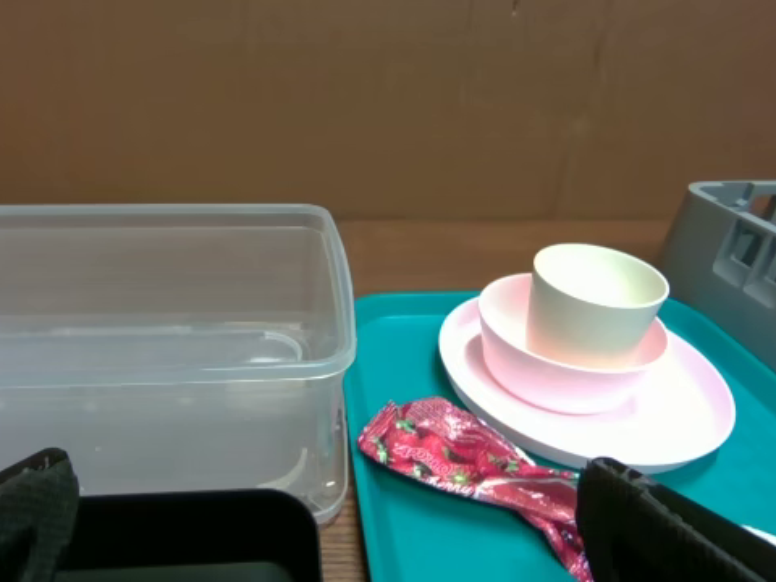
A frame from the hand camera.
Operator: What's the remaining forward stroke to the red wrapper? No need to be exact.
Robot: ~0.16 meters
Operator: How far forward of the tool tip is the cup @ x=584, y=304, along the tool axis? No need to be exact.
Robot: ~0.19 meters
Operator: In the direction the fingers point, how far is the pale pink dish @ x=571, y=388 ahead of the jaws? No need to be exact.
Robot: ~0.19 meters
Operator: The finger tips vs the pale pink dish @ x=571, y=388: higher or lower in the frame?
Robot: lower
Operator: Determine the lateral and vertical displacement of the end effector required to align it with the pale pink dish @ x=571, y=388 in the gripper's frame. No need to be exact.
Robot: 0.15 meters to the right, 0.12 meters down
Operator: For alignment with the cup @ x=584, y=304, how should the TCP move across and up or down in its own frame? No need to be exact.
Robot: 0.14 meters to the right, 0.06 meters down
